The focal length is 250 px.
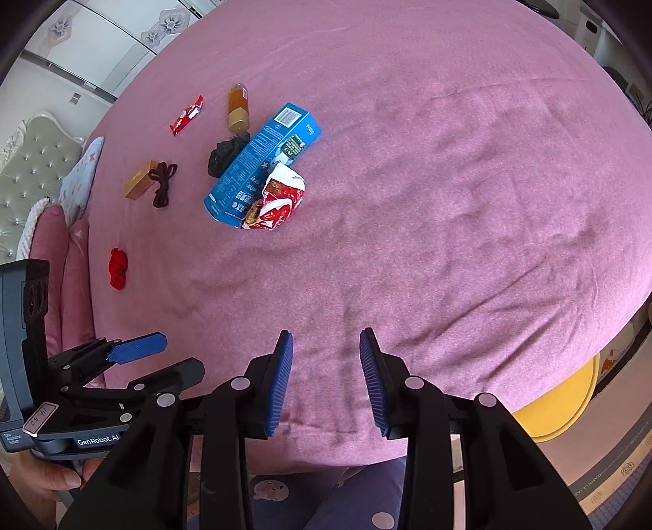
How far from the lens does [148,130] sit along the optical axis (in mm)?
510

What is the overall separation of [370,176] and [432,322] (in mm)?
171

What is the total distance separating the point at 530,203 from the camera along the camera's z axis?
194 mm

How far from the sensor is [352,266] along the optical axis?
0.843 feet

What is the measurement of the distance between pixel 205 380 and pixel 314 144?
36.3cm

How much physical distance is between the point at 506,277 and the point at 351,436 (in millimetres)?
226

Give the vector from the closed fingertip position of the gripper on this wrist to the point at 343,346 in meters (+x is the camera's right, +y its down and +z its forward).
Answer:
(0.018, 0.038, 0.120)

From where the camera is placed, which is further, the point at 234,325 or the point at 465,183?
the point at 234,325

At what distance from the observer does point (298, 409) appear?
9.97 inches

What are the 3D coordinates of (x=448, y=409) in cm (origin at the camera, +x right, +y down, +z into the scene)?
(4.2, 4.6, 6.9)

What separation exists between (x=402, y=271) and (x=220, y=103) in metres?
0.475

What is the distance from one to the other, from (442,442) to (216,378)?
1.083 feet

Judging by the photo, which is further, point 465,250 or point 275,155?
point 275,155

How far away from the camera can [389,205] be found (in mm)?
253

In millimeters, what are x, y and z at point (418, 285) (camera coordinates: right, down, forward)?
(91, 11, 232)

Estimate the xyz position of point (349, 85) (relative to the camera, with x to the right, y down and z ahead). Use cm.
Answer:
(3.6, -27.5, 28.9)

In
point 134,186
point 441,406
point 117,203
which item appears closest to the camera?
point 441,406

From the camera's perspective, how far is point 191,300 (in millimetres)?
346

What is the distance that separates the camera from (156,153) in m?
0.459

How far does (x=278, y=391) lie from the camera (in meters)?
0.084

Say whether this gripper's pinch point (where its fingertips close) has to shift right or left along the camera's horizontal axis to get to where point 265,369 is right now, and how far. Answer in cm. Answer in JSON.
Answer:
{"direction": "left", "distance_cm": 2.4}

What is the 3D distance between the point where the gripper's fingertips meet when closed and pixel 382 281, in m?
0.131

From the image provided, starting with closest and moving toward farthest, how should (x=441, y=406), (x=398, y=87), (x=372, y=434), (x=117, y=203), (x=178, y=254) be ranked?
(x=441, y=406) < (x=372, y=434) < (x=398, y=87) < (x=178, y=254) < (x=117, y=203)

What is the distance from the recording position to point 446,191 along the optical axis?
232 millimetres

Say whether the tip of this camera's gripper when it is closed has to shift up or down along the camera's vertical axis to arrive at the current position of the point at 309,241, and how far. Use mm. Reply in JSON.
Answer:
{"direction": "up", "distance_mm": 73}

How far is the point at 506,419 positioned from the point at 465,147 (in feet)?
0.912
